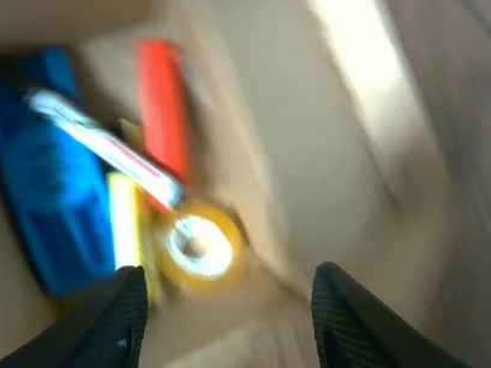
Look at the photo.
Q1. Scanning the image from right to left, would you reach the blue magnetic whiteboard duster before or after the gripper?
A1. After.

Q2. If this photo were printed as a transparency, would the blue magnetic whiteboard duster appear on the left or right when viewed face-up?
A2. Left.

Q3. If this photo were turned upside down, which would then appear lower in it: the blue magnetic whiteboard duster or the tape roll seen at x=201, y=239?
A3. The blue magnetic whiteboard duster.

